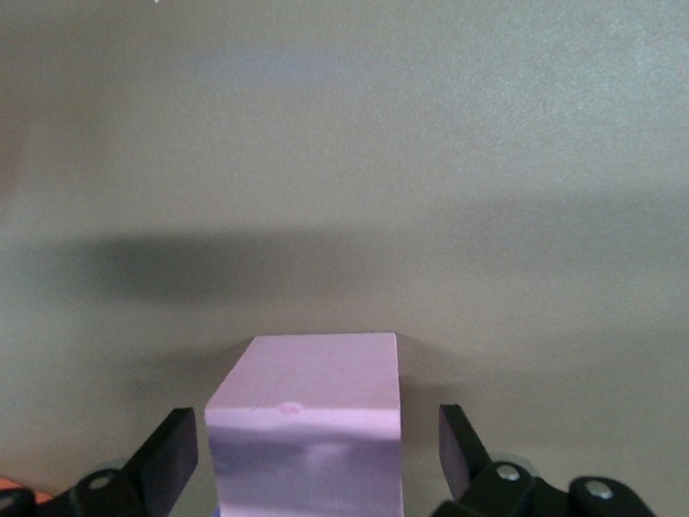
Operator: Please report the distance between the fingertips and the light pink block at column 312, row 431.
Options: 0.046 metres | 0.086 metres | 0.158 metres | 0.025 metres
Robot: 0.046 metres
